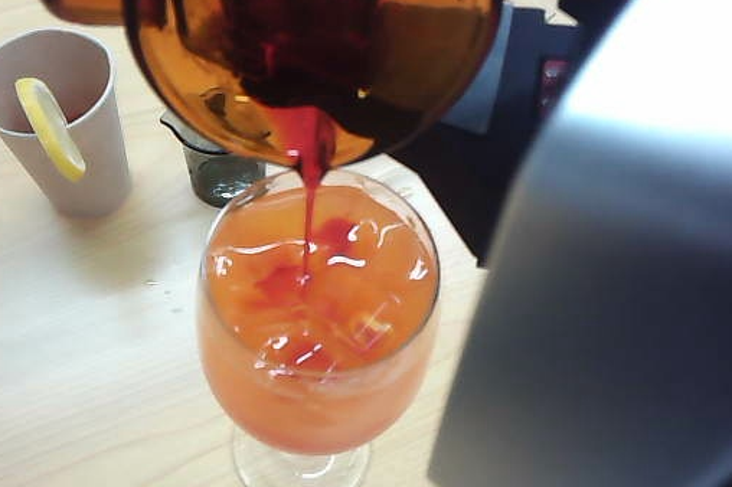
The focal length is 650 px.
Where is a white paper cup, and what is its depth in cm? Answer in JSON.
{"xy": [67, 59], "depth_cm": 37.3}
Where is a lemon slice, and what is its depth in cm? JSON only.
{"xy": [41, 107], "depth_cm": 30.2}
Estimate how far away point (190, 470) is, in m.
0.34
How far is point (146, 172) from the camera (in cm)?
43.3
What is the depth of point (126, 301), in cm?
38.9
